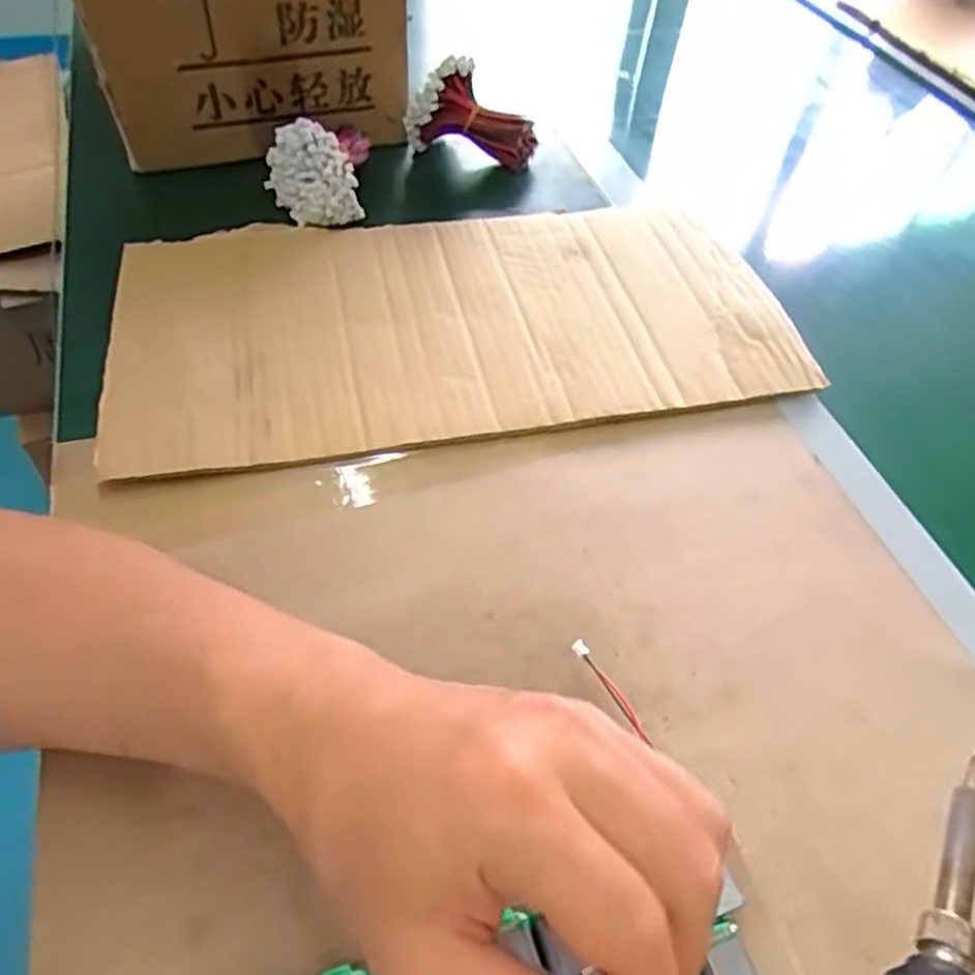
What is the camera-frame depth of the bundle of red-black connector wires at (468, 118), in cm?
58.2
